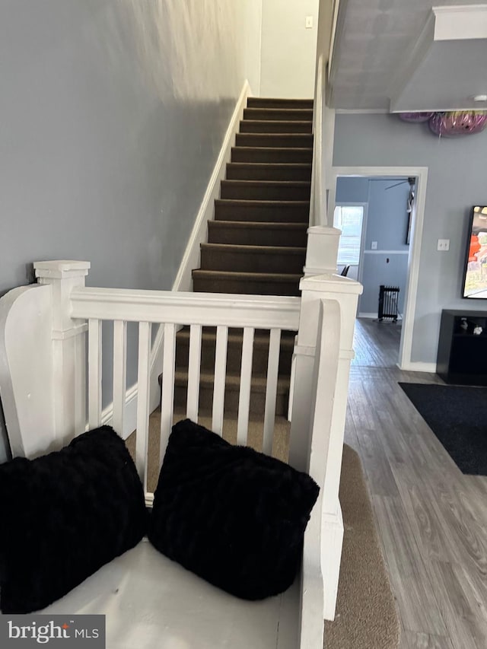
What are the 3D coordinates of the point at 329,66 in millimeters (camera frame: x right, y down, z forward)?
(629, -1878, 3293)

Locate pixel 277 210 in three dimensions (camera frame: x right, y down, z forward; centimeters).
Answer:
(25, -84, 334)

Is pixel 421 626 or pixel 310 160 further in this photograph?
pixel 310 160

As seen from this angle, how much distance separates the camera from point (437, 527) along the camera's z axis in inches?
77.9

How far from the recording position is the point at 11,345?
1.02 m

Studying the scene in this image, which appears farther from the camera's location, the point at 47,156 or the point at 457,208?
the point at 457,208

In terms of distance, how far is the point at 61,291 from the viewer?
115cm

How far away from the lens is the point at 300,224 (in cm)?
308

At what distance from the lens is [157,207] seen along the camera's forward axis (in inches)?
86.8

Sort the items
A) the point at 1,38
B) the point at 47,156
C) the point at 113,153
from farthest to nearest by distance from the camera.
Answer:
the point at 113,153 → the point at 47,156 → the point at 1,38

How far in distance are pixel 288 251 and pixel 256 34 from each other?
13.3 ft

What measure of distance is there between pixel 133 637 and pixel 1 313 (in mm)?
710

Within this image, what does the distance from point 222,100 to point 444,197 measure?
2.25 meters

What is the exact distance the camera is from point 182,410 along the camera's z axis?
2301mm

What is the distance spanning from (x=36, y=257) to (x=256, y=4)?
5.46 metres

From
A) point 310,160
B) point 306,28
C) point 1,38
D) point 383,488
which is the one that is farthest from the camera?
point 306,28

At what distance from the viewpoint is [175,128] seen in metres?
2.42

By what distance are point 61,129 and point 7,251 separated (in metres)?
0.44

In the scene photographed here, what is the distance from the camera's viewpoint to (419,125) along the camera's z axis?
13.9ft

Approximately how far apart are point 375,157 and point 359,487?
3289 mm

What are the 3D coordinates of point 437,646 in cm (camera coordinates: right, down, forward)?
(59, 98, 138)

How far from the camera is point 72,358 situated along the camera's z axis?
4.00 feet

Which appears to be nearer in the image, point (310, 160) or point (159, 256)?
point (159, 256)
